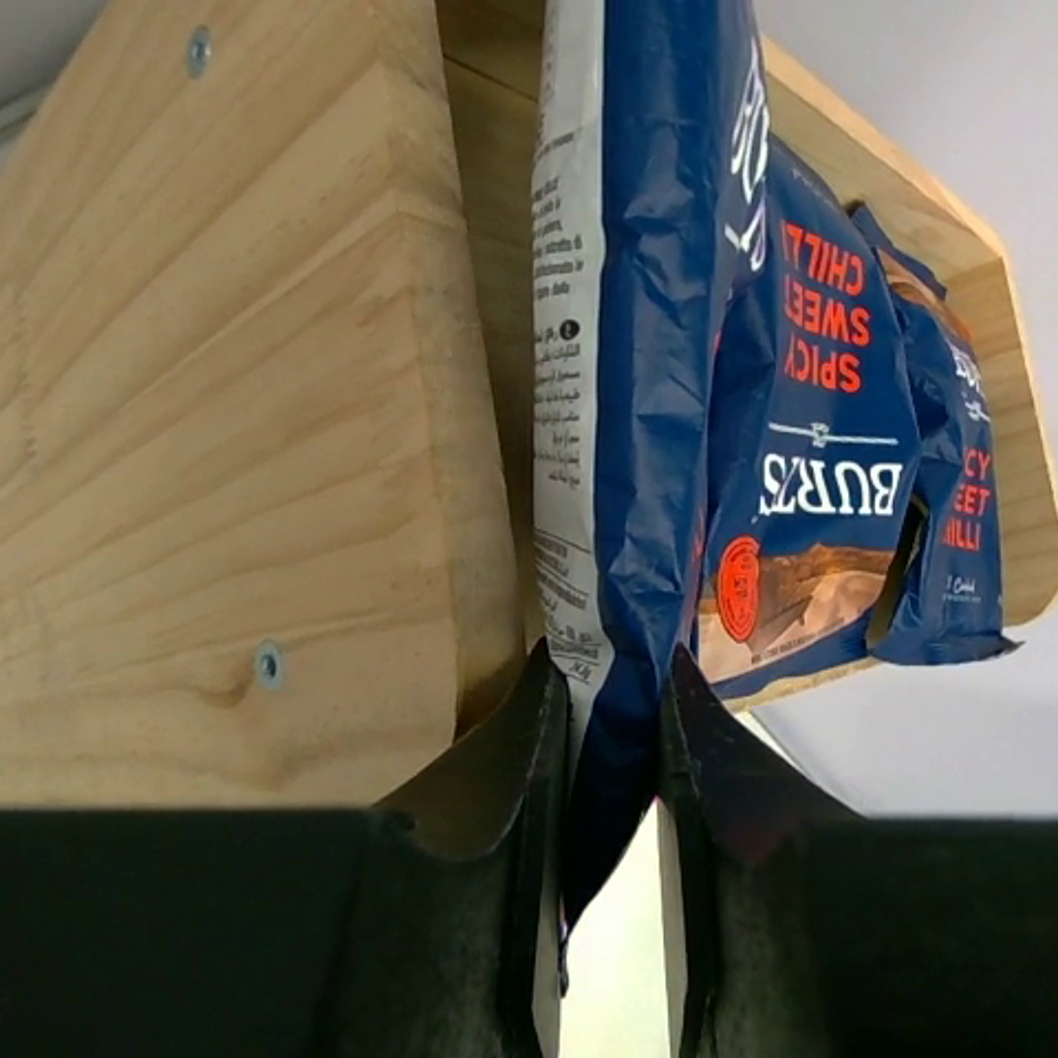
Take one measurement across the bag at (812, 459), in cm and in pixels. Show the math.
Actual span ≈ 16.4 cm
Endpoints: (799, 676), (830, 192)
Span in pixels = sqrt((830 - 799)^2 + (676 - 192)^2) = 485 px
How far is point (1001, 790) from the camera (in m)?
1.026
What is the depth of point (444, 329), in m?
0.135
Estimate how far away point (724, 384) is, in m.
0.241
